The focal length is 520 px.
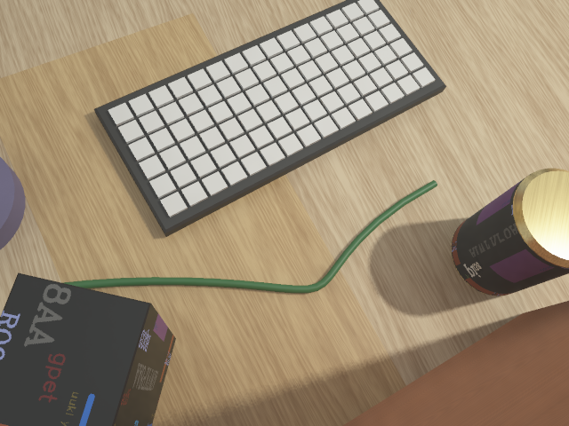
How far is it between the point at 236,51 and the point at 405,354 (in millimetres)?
308

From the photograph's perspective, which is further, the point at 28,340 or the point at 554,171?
the point at 554,171

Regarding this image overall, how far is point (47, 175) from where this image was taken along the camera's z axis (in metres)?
0.433

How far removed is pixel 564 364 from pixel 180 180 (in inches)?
11.93

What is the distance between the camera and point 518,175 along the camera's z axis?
0.490m

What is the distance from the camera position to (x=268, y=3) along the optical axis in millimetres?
522

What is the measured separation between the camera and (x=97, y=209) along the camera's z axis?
0.429 meters

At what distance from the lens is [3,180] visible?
1.321ft

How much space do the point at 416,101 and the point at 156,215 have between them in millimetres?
263

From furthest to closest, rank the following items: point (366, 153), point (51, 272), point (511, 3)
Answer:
point (511, 3) > point (366, 153) > point (51, 272)

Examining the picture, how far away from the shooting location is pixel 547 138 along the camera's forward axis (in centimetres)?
50.8

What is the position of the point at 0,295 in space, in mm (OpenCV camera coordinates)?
(-219, 64, 397)

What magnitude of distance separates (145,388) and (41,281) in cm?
9.4

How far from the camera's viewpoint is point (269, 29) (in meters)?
0.511

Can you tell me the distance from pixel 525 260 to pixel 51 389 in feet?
1.006

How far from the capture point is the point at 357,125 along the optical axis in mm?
470

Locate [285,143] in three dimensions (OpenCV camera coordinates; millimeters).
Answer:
(1, -61, 452)

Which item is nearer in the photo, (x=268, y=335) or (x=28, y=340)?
(x=28, y=340)

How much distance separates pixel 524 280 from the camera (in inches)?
15.32

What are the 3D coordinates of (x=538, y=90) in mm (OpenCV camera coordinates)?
(259, -126, 527)

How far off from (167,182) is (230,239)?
0.231ft

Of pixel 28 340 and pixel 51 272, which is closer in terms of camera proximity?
pixel 28 340

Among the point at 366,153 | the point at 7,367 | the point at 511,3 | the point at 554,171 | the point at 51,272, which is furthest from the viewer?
the point at 511,3
